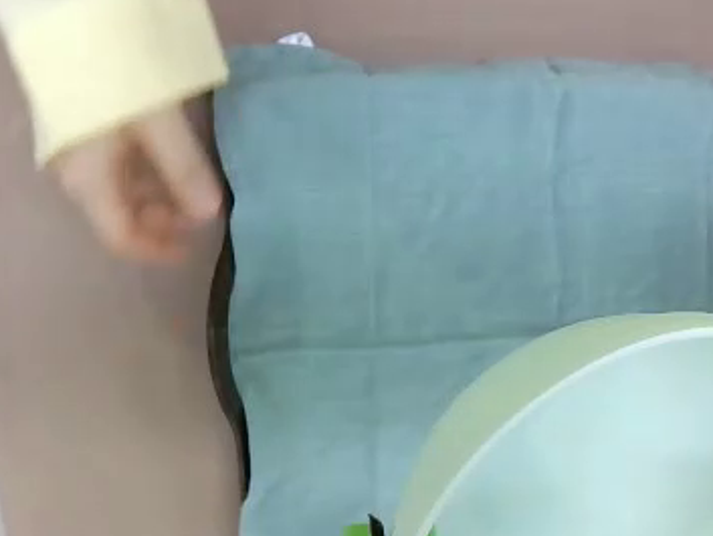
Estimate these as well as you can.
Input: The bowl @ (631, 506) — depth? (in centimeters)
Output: 17cm
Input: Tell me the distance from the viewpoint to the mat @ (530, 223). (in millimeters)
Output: 438mm
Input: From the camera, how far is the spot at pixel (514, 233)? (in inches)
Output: 17in
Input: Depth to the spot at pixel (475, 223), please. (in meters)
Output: 0.43m
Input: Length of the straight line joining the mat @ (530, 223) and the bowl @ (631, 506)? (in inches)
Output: 11in
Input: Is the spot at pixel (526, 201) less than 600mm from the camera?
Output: yes
